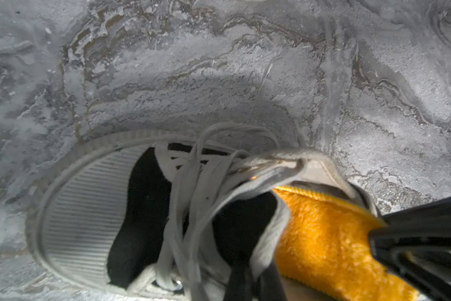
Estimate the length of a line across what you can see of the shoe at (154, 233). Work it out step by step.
Physical size ≈ 21.2 cm
Edges: (27, 243), (377, 218)
Apparent size = sqrt((377 - 27)^2 + (243 - 218)^2) = 351 px
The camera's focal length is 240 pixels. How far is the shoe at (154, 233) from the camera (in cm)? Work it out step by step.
Depth = focal length * physical size / apparent size = 240 * 21.2 / 351 = 14.5 cm
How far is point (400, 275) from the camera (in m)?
0.136
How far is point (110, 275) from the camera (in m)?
0.149
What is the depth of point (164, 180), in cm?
15.2
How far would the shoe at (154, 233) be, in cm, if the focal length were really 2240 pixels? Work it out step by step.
Depth = focal length * physical size / apparent size = 2240 * 21.2 / 351 = 135.3 cm
